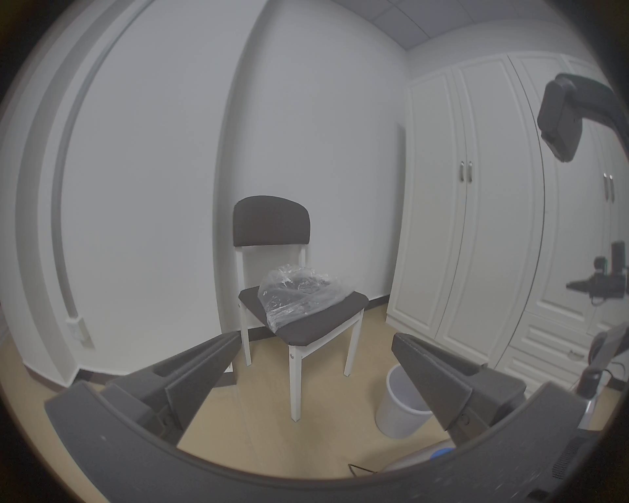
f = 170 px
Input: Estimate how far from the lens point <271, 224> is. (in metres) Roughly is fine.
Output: 0.68
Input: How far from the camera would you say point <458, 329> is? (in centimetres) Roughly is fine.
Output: 70
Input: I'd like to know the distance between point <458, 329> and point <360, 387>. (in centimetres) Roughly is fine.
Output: 61
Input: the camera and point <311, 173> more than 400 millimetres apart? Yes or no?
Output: yes
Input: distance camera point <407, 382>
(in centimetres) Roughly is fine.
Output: 51
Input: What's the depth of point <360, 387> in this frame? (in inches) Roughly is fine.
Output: 25
